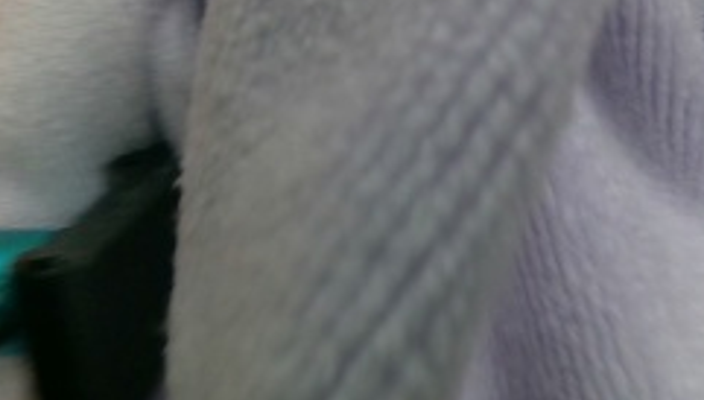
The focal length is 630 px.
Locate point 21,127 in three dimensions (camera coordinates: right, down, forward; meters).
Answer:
(-0.044, -0.010, 0.085)

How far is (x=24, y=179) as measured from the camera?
87mm

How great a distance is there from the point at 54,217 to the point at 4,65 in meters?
0.02

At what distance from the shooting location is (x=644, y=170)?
64 millimetres

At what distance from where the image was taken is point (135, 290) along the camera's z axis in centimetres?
7.7

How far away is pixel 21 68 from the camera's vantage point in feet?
0.28

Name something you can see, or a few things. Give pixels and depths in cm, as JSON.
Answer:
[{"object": "pale lilac towel", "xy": [419, 162], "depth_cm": 5.4}]

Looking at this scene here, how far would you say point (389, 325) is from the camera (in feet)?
0.18

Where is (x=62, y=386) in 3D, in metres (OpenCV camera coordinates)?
(-0.031, 0.020, 0.070)

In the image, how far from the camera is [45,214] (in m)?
0.09

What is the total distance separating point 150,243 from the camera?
0.08 metres

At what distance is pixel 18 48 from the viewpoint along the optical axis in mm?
84

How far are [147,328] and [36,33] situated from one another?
0.137ft

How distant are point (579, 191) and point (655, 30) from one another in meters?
0.02
